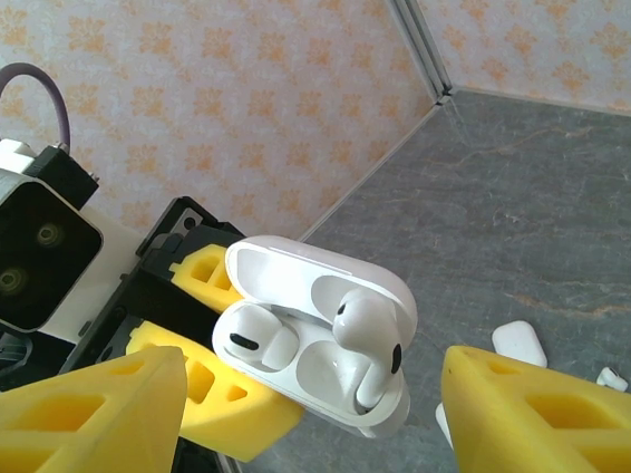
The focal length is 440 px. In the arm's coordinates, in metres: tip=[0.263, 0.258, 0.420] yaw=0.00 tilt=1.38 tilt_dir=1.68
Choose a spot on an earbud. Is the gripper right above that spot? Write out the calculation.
Earbud: pixel (366, 330)
Spot straight below the gripper: (370, 417)
Gap right in the picture ≈ 0.010 m
Gap up in the picture ≈ 0.009 m
Picture right, in the arm's axes = (cos(yaw), sin(yaw)) = (cos(0.00), sin(0.00)) = (1.000, 0.000)
Picture up, in the arm's axes = (-sin(yaw), cos(yaw)) = (0.000, 1.000)
Move = gap right × picture right + gap up × picture up = 0.010 × (1.000, 0.000) + 0.009 × (0.000, 1.000) = (0.010, 0.009) m
New position = tip + move = (0.263, 0.258) + (0.010, 0.009) = (0.273, 0.267) m
Length of the move = √(0.010² + 0.009²) = 0.013 m
Lined up (within 0.02 m)? 0.013 < 0.02, so yes
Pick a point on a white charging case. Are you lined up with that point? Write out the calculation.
White charging case: pixel (299, 280)
Spot straight below the gripper: (370, 417)
Gap right in the picture ≈ -0.007 m
Gap up in the picture ≈ 0.029 m
Picture right, in the arm's axes = (cos(yaw), sin(yaw)) = (cos(0.00), sin(0.00)) = (1.000, 0.000)
Picture up, in the arm's axes = (-sin(yaw), cos(yaw)) = (0.000, 1.000)
Move = gap right × picture right + gap up × picture up = -0.007 × (1.000, 0.000) + 0.029 × (0.000, 1.000) = (-0.007, 0.029) m
New position = tip + move = (0.263, 0.258) + (-0.007, 0.029) = (0.256, 0.287) m
Length of the move = √((-0.007)² + 0.029²) = 0.030 m
Lined up (within 0.02 m)? 0.030 ≥ 0.02, so no
